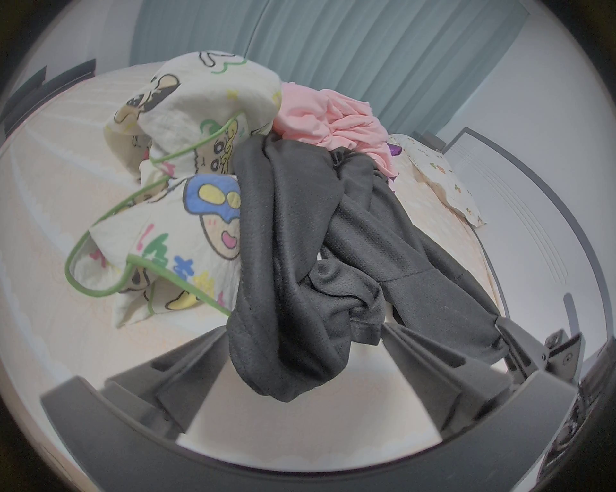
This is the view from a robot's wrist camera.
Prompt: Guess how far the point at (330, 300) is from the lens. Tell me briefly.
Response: The point at (330, 300) is at a depth of 3.6 in.

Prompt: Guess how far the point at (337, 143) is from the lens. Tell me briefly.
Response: The point at (337, 143) is at a depth of 7.5 in.

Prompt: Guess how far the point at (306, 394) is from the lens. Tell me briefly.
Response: The point at (306, 394) is at a depth of 3.1 in.

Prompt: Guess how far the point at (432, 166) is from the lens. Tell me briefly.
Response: The point at (432, 166) is at a depth of 21.1 in.

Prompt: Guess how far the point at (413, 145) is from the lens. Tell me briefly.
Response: The point at (413, 145) is at a depth of 28.1 in.

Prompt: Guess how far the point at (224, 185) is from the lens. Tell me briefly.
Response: The point at (224, 185) is at a depth of 3.0 in.

